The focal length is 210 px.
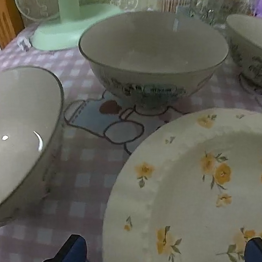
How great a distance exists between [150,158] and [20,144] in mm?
126

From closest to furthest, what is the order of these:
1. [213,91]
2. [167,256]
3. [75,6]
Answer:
[167,256]
[213,91]
[75,6]

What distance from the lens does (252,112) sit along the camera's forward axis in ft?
0.53

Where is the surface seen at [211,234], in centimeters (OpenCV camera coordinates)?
(5.6, 7.2, 12.9)

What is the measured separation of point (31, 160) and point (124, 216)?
0.11 metres

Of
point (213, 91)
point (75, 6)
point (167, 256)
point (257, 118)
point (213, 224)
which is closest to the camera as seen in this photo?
point (167, 256)

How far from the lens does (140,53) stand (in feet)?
0.70

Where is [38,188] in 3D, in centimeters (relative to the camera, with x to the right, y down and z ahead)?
(-5.4, 3.0, 11.1)

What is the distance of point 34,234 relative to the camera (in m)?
0.14

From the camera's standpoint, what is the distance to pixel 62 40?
0.991 feet

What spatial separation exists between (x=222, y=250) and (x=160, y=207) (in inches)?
2.26

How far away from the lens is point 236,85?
0.23 m

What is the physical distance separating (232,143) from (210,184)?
0.04m

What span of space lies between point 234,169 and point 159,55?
136 mm

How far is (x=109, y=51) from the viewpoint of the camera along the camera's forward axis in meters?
0.20

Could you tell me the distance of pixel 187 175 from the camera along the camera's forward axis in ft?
0.46

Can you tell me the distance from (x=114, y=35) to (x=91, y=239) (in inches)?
7.31

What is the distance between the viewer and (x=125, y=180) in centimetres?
12.7

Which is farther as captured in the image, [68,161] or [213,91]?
[213,91]

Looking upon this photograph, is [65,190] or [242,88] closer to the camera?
[65,190]

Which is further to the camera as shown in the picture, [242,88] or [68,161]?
[242,88]

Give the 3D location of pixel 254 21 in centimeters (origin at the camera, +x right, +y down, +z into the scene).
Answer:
(15.4, -16.0, 23.0)

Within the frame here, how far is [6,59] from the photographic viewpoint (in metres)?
0.31
